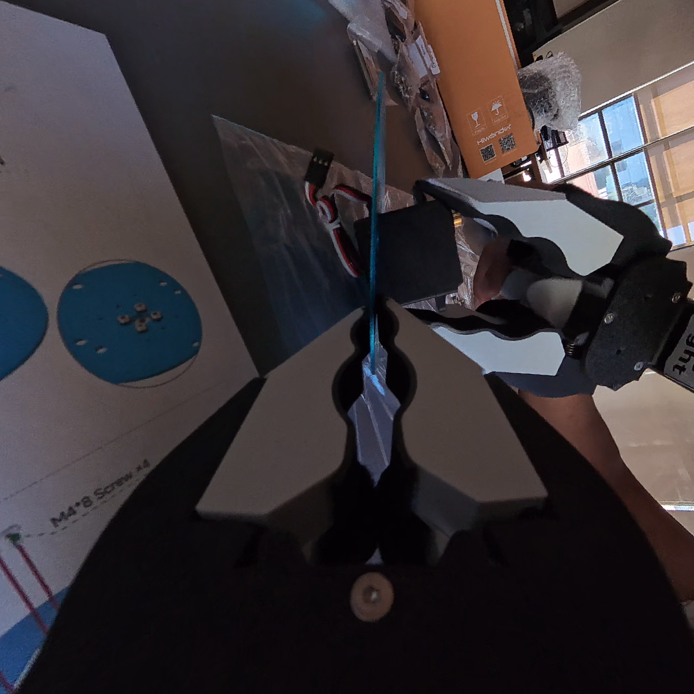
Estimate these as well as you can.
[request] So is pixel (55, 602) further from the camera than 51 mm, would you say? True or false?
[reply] True
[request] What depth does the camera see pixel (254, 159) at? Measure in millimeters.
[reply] 159 mm or so.
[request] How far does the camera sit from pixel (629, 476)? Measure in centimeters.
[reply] It's about 36.7 cm away.
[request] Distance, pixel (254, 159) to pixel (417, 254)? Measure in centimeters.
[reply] Straight line: 8.0 cm.
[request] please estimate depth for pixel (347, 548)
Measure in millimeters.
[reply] 149 mm or so.
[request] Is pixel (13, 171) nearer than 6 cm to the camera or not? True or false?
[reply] False
